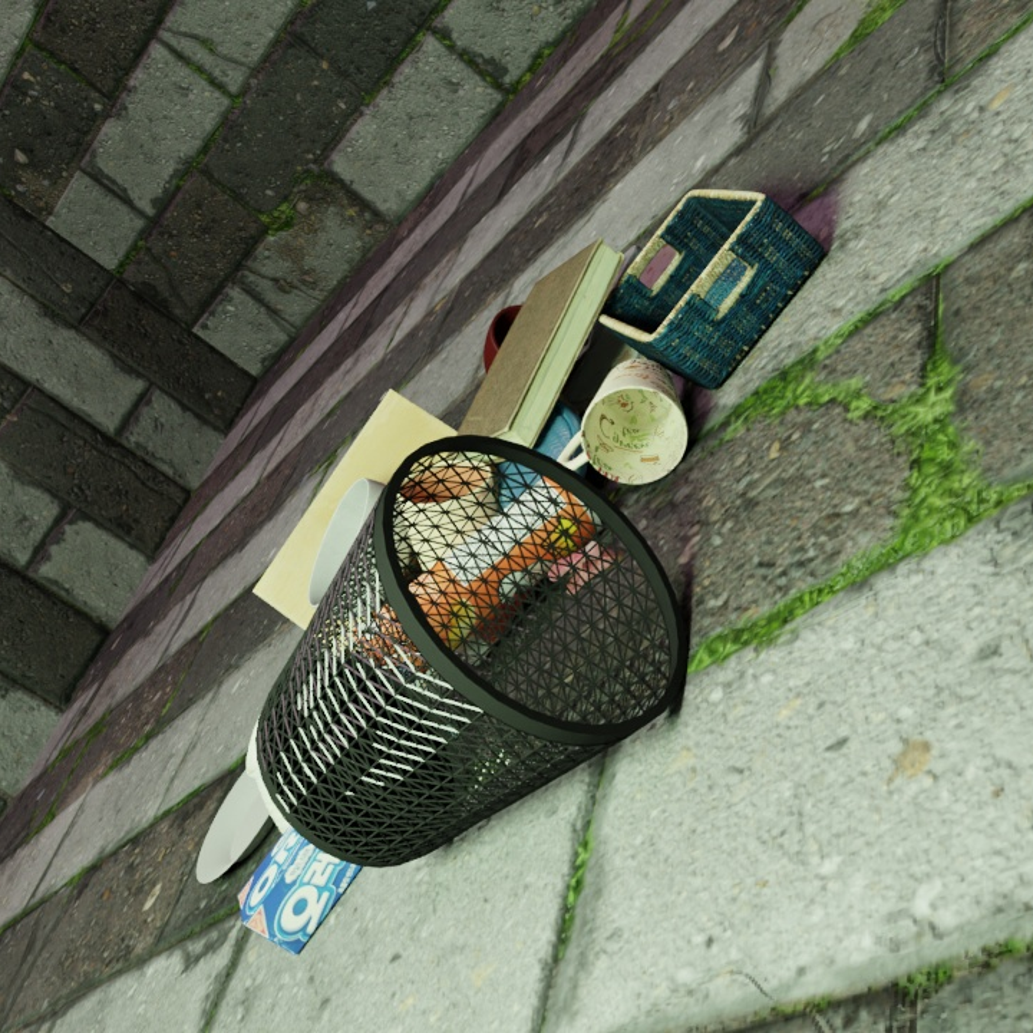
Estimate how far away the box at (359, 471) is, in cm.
132.2
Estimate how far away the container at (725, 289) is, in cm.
109.5
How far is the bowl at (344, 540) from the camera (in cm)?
122.4
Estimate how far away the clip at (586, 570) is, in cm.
101.5
